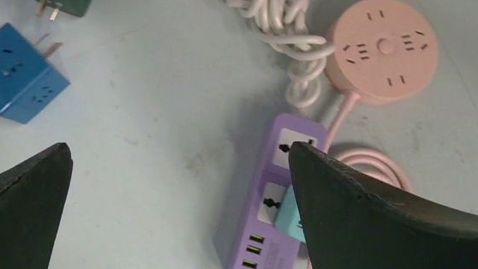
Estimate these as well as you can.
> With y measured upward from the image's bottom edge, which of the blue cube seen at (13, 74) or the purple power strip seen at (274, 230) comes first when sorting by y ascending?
The purple power strip.
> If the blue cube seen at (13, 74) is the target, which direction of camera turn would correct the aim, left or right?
Left.
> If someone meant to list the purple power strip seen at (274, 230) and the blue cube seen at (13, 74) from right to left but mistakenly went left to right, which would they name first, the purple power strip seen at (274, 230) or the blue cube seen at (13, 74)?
The blue cube.
